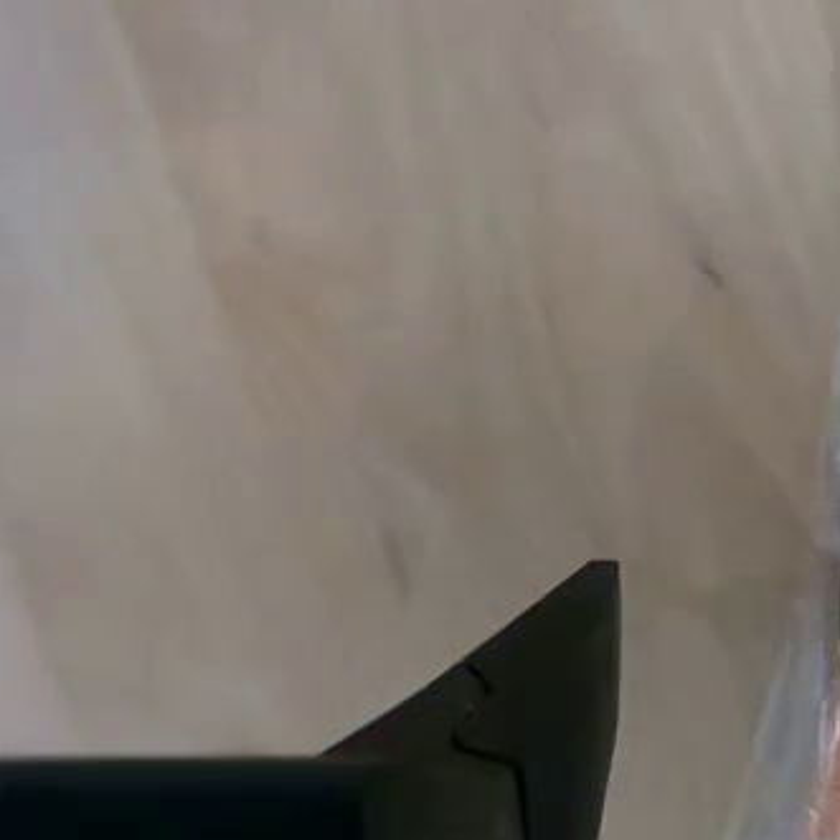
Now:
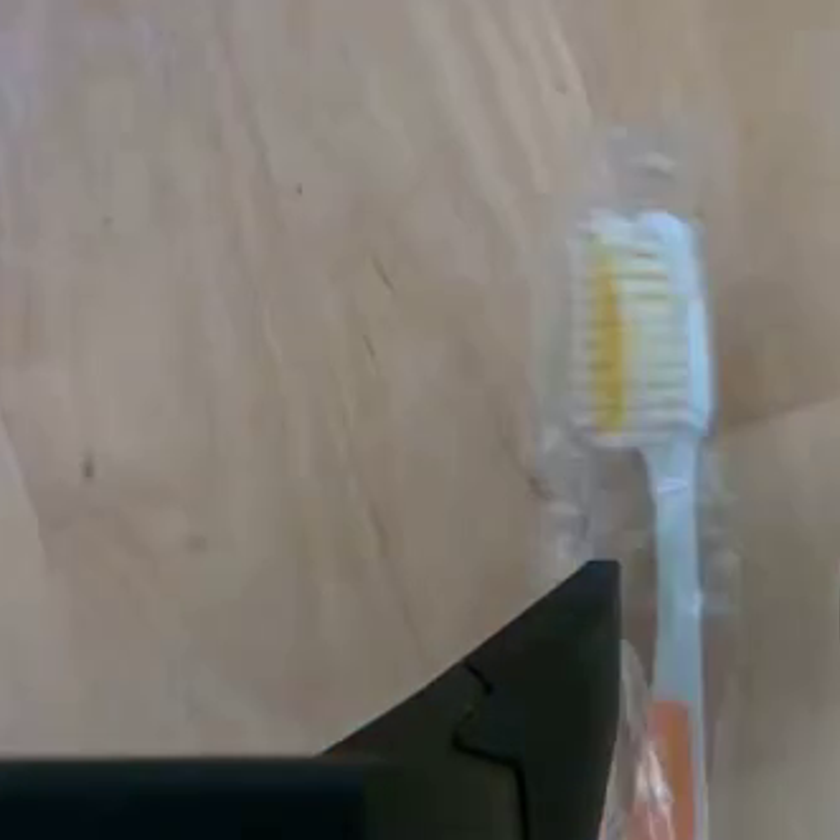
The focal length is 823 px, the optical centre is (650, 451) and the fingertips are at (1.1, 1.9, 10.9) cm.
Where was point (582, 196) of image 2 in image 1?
out of view
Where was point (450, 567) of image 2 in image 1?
[622, 356]
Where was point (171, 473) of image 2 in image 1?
[338, 245]
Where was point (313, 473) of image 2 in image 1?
[486, 249]
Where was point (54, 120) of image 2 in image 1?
out of view
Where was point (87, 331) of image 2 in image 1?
[252, 92]
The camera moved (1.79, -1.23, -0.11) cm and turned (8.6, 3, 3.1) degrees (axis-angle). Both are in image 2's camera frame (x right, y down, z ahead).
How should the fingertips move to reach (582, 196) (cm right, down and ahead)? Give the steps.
Match in image 1: out of view, so can't triangulate
Depth by eye ≈ 11.8 cm
Right of the camera = (x - centre x) × depth / focal length = (582 - 650) × 11.8 / 823 = -1.0 cm
Down from the camera = (y - centre y) × depth / focal length = (196 - 451) × 11.8 / 823 = -3.7 cm
Offset = (right, down, depth) - fingertips = (-1.0, -3.7, 11.8) - (1.1, 1.9, 10.9) = (-2.1, -5.6, 0.9) cm
Between the fingers? no
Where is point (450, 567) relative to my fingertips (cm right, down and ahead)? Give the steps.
Match in image 1: (622, 356)
Lens distortion: small
With the camera's turn undone = (622, 356) rotated by (-8.6, -3, -3.1) degrees = (577, 483)
Shift in x = 577 - 450 = 127 px
Pixels from centre = 577 - 650 = -73 px
Depth = (focal length × move right - pixels from centre × move ahead) / shift = (823 × 1.79 - (-73) × (-0.11)) / 127 = (1473.17 - 8.03) / 127 = 1465.14 / 127 = 11.5 cm
Right of the camera = (x - centre x) × depth / focal length = (450 - 650) × 11.5 / 823 = -2.8 cm
Down from the camera = (y - centre y) × depth / focal length = (567 - 451) × 11.5 / 823 = 1.6 cm
Offset = (right, down, depth) - fingertips = (-2.8, 1.6, 11.5) - (1.1, 1.9, 10.9) = (-3.9, -0.3, 0.6) cm
Between the fingers? maybe
